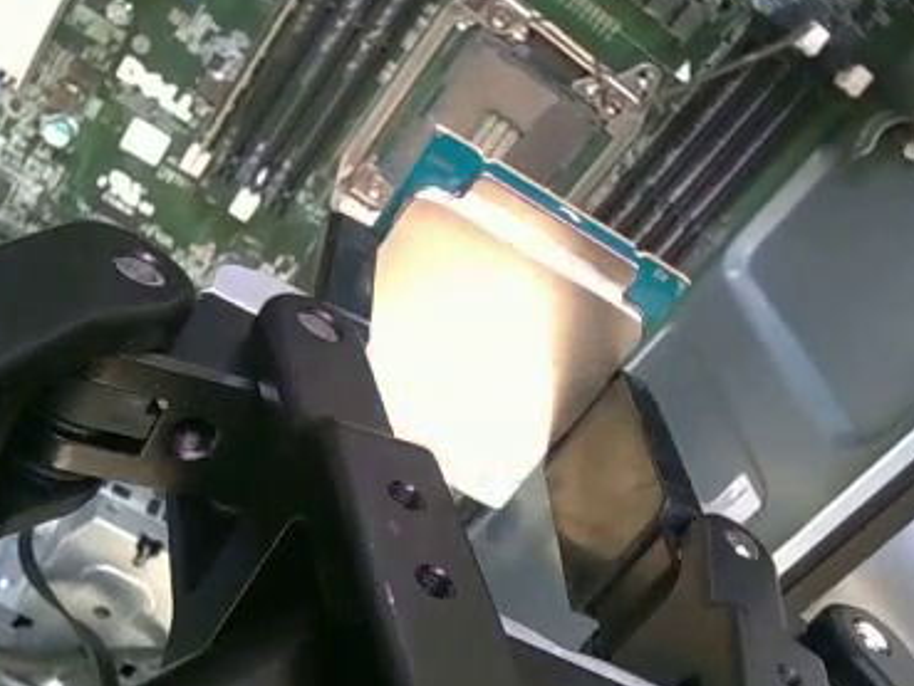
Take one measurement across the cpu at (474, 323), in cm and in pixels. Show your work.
Actual size ≈ 4.0 cm
Opposite edges: (374, 260), (594, 398)
Apparent size = √((594 − 374)² + (398 − 260)²) = 260 px
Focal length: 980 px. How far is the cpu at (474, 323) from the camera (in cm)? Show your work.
Distance from the camera = focal length × actual size / apparent size = 980 × 4.0 / 260 = 15.1 cm
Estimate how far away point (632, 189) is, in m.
0.338
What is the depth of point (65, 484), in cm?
10.0
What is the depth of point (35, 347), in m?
0.086
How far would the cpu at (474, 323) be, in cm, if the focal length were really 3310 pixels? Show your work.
Distance from the camera = focal length × actual size / apparent size = 3310 × 4.0 / 260 = 50.9 cm
